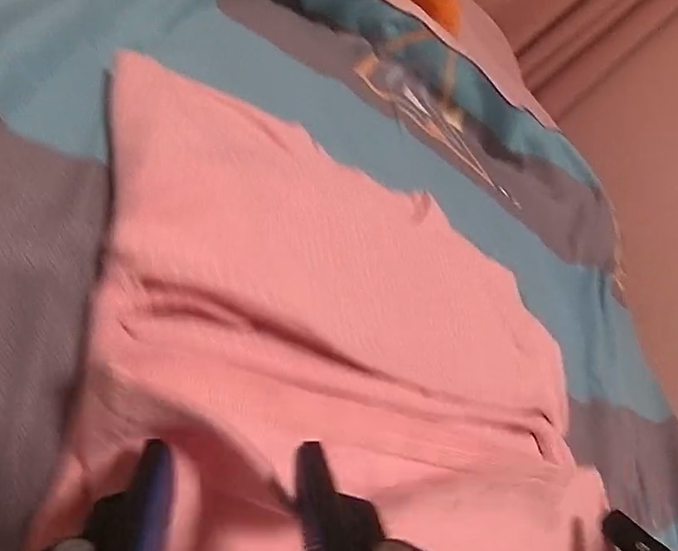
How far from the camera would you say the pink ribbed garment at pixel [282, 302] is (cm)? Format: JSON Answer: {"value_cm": 20.2}
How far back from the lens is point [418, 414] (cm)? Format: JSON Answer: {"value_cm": 25.2}
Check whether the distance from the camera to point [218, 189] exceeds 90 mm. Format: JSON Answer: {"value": true}
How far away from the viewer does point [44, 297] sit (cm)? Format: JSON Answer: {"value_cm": 14.7}
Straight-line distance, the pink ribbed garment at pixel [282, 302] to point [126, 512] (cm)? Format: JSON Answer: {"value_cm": 12.6}
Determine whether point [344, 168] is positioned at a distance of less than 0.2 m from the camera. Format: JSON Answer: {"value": false}
